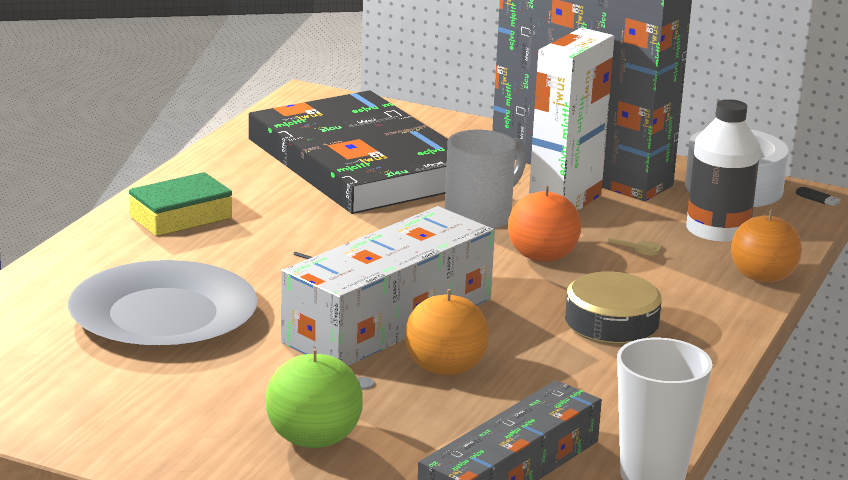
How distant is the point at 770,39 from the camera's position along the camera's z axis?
89.46 inches

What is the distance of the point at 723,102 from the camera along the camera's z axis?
1914mm

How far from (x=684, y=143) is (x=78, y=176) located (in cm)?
160.4

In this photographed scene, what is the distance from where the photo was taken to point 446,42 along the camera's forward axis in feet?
8.038

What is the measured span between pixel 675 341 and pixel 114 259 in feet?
1.950

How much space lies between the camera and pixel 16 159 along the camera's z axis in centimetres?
371.0

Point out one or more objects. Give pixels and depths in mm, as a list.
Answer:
- sponge (180, 203): 1897 mm
- can (613, 307): 1717 mm

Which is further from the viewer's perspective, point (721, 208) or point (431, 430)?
point (721, 208)

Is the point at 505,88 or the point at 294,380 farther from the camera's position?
the point at 505,88

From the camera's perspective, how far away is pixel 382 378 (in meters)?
1.657

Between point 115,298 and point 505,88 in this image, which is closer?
point 115,298

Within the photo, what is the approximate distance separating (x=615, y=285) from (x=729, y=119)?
0.812ft

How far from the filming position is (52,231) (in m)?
3.424

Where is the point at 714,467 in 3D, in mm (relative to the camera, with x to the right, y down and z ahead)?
(377, 295, 2522)

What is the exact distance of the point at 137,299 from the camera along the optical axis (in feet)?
5.790

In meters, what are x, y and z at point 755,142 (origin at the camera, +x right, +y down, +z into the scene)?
(0.326, -0.096, 1.914)

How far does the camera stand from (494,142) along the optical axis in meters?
1.967

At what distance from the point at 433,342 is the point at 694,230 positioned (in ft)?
1.388
